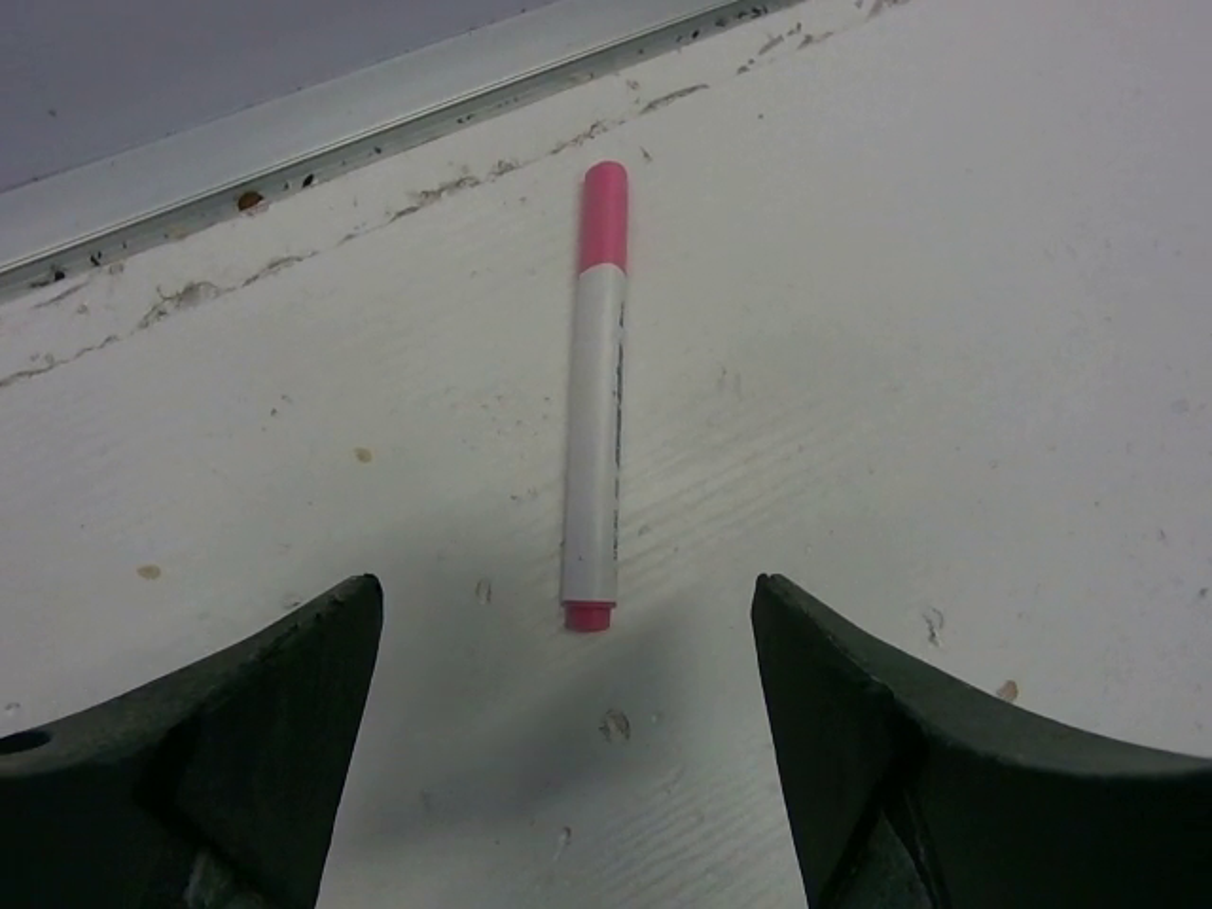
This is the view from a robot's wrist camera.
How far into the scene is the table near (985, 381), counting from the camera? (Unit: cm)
21.4 cm
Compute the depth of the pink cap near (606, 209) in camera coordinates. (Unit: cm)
19.6 cm
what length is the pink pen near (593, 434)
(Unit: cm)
12.3 cm
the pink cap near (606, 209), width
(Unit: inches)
0.5 in
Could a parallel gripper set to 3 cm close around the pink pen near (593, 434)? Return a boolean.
true
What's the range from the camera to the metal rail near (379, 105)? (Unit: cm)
20.8 cm
